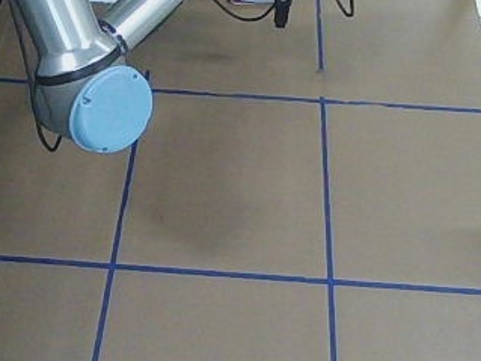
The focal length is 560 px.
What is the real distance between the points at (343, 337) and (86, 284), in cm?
46.0
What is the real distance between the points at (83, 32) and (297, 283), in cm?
60.2
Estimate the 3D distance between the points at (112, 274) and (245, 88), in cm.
49.5
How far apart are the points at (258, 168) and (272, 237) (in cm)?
15.1
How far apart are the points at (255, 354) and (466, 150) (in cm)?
60.7
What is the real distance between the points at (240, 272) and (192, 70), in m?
0.49
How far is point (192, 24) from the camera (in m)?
1.37
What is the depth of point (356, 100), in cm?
123.8
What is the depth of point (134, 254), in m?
1.04
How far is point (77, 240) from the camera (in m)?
1.05
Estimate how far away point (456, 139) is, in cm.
118.3
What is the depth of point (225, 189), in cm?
111.5
